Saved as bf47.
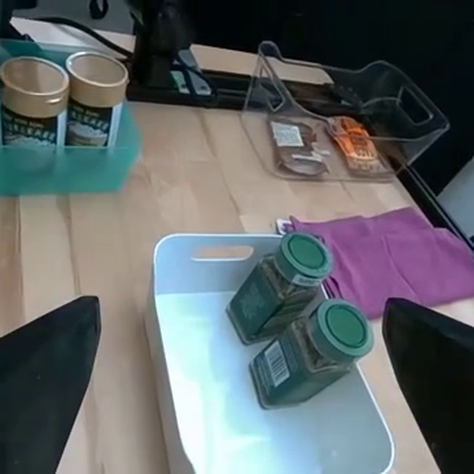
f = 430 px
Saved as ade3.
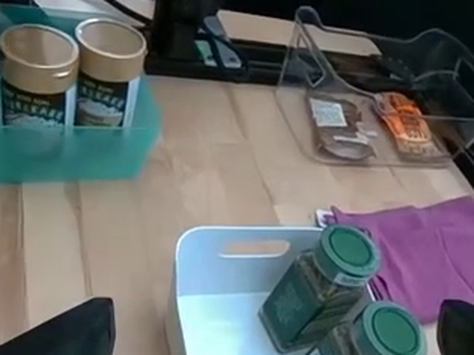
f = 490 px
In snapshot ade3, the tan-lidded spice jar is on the left.
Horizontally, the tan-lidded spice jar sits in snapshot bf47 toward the left.
